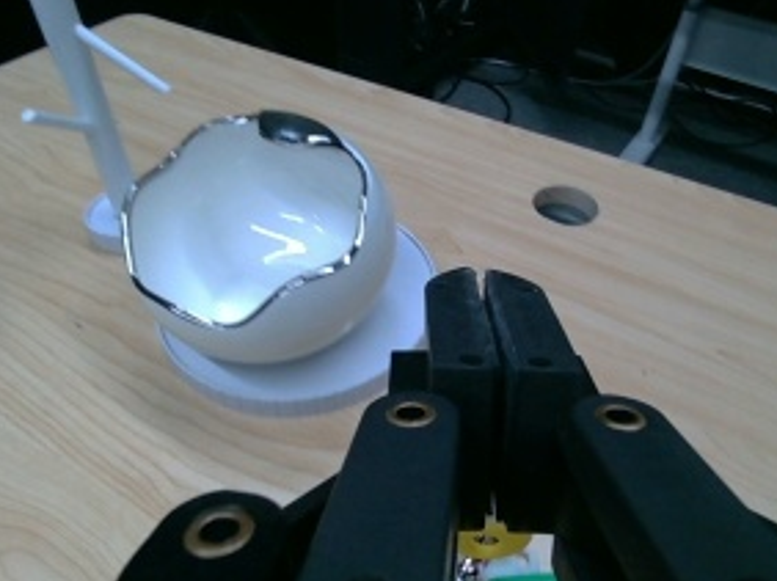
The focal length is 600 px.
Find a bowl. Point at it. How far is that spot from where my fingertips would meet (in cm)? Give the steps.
Where the fingertips would meet: at (476, 334), depth ≈ 11.2 cm
Bowl: at (257, 218), depth ≈ 35.5 cm
Ahead = object depth - fingertip depth = 35.5 - 11.2 = 24.3 cm
Right of the fingertips ≈ -11.0 cm
Down from the fingertips ≈ -5.4 cm
Total distance = √(ahead² + right² + down²) = √(24.3² + (-11.0)² + (-5.4)²) = 27.2 cm
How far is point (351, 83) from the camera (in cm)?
56.9
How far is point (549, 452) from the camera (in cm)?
8.2
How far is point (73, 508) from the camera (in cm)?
27.8
